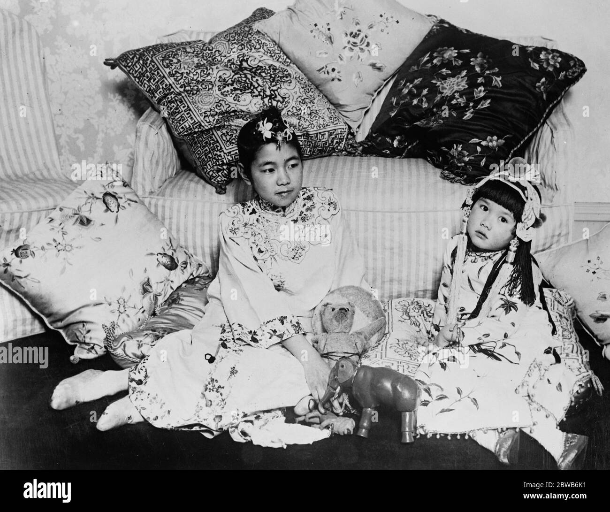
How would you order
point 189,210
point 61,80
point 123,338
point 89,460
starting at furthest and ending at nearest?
point 61,80
point 189,210
point 123,338
point 89,460

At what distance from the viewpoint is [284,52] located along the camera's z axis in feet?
7.34

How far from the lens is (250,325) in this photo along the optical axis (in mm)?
1681

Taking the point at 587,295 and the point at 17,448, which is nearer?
the point at 17,448

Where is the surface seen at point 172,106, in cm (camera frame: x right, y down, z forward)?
(-40, -45, 208)

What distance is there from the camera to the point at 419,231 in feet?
6.40

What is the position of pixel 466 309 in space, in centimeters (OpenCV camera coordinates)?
(40, 13, 169)

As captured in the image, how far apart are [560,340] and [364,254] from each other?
61 cm

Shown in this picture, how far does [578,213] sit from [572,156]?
412mm

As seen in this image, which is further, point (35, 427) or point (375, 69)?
point (375, 69)

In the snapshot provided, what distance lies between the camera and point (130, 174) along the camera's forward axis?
104 inches

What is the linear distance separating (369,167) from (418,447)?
36.4 inches

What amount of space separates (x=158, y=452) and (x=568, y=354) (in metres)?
0.94

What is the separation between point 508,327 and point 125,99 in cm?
167

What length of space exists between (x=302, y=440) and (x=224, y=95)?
108 cm

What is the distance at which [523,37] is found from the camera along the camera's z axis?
88.8 inches

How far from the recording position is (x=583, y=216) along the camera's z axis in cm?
236

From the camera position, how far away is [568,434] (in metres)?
1.43

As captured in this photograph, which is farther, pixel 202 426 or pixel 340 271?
pixel 340 271

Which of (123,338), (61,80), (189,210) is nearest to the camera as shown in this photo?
(123,338)

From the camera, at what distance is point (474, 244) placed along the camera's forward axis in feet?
5.53

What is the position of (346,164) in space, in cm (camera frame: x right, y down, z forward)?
(12, -28, 210)

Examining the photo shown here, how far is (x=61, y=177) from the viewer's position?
2.42m
